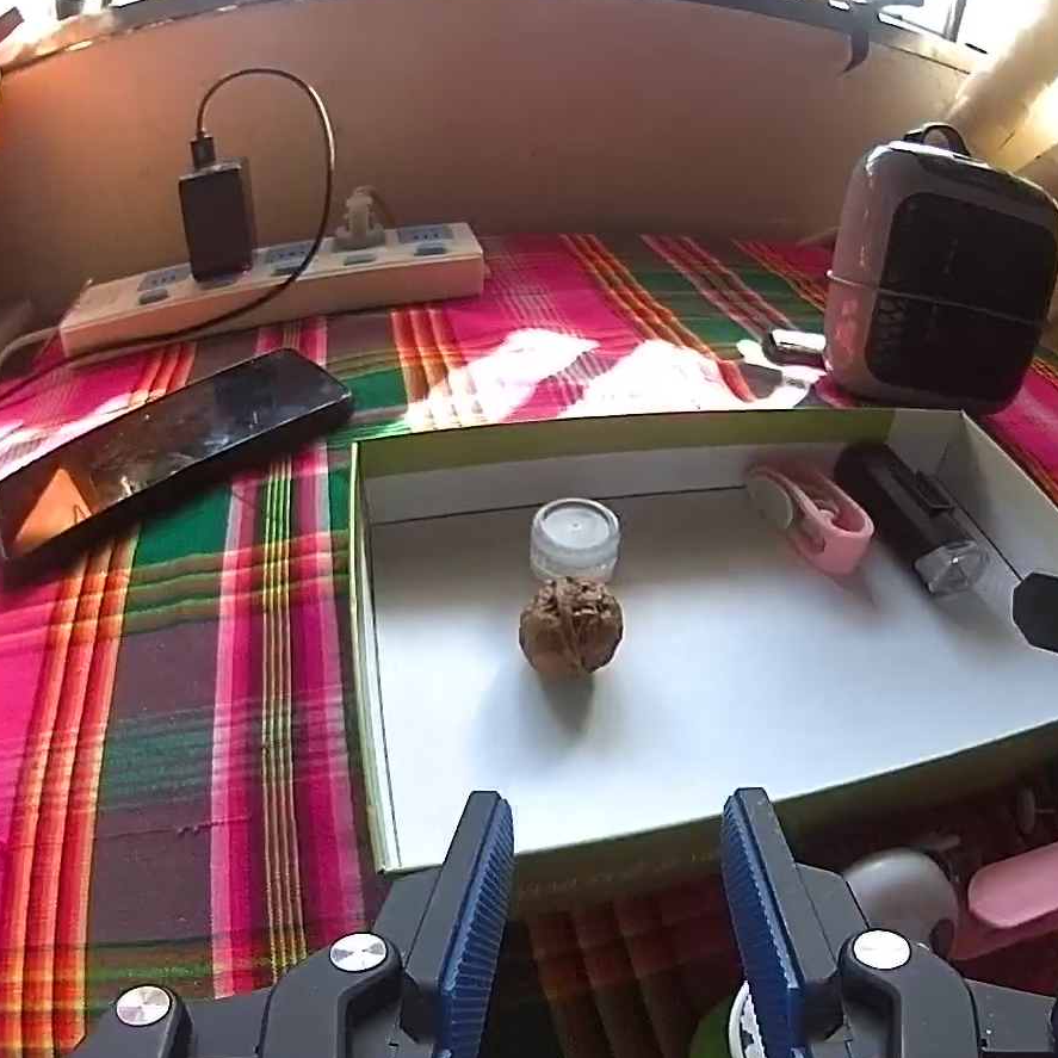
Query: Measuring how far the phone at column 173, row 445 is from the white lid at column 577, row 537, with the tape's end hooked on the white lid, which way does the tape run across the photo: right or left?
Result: left
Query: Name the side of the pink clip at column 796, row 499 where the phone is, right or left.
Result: left
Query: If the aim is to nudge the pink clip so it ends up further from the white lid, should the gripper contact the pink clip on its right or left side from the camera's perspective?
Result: left
